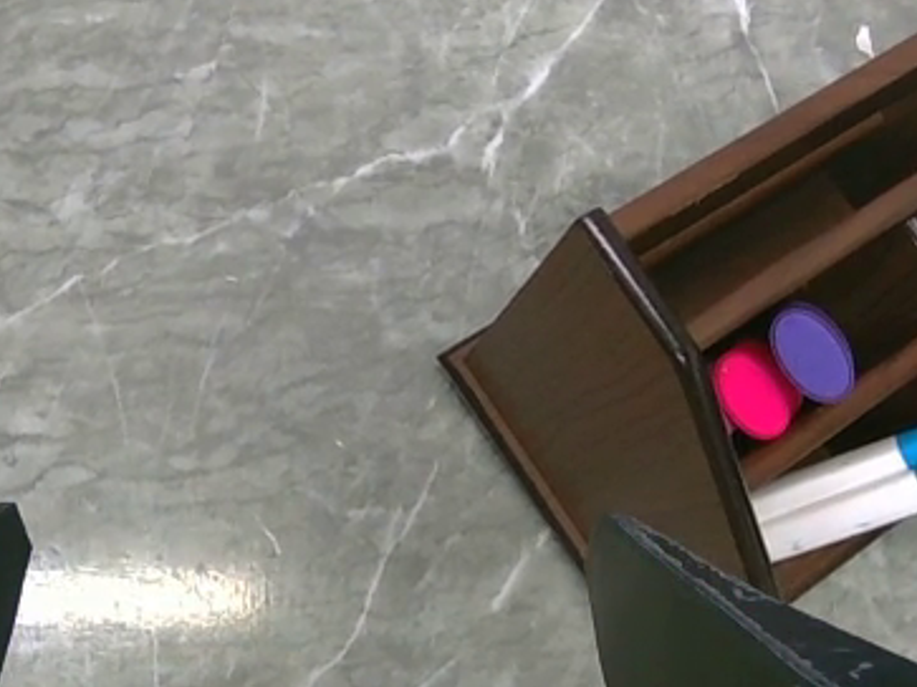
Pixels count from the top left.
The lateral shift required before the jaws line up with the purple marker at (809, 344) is 12cm to the right.
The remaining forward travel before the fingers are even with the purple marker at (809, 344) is 9cm.
